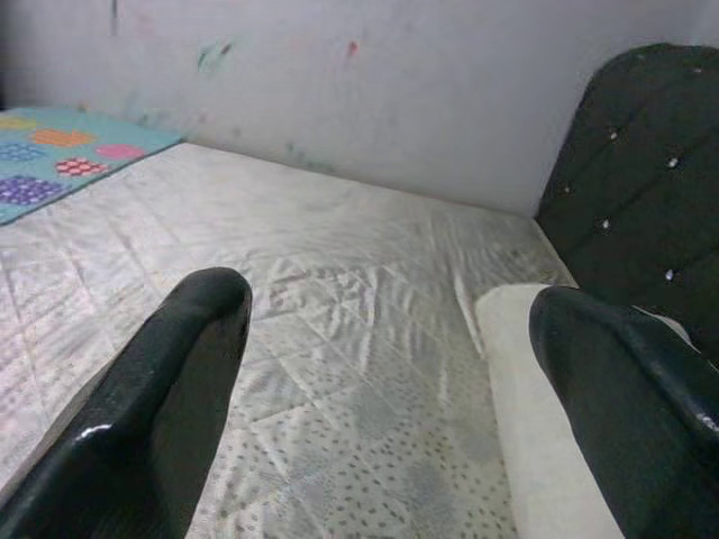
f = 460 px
Operator: Which is more close to camera, point (484,431) or point (619,158)?
Robot: point (484,431)
Operator: Which is more close to camera, point (282,410) or point (337,297)?
Robot: point (282,410)
Operator: Which is more close to camera, point (303,517) or point (607,234)?
Robot: point (303,517)
